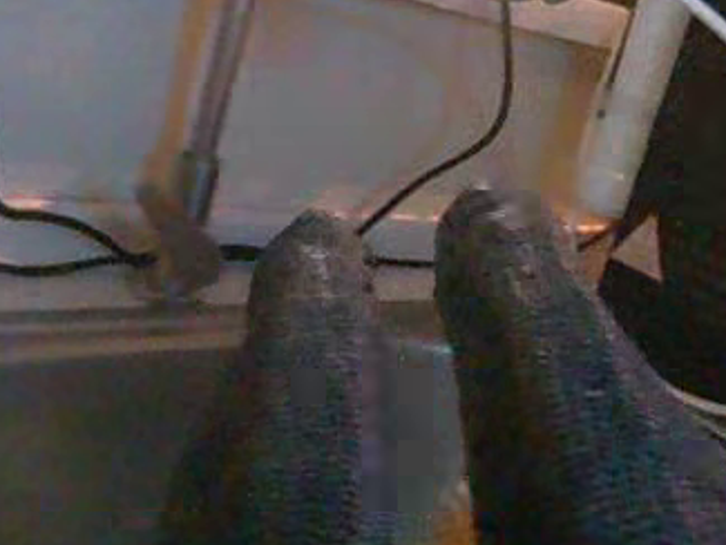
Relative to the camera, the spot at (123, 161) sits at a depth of 52 centimetres.
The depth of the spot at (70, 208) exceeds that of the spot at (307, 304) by 43 centimetres.
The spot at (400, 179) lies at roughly 67 centimetres from the camera.
